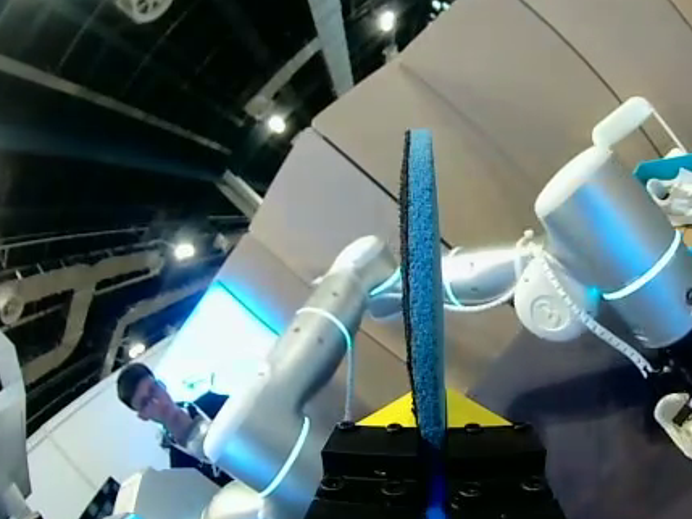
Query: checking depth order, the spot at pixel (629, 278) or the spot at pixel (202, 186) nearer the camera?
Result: the spot at pixel (629, 278)
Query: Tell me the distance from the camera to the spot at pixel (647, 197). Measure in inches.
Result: 7.7 inches
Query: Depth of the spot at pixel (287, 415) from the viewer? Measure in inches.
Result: 14.5 inches
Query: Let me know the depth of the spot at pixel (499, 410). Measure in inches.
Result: 29.7 inches
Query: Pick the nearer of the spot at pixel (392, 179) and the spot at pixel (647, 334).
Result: the spot at pixel (647, 334)
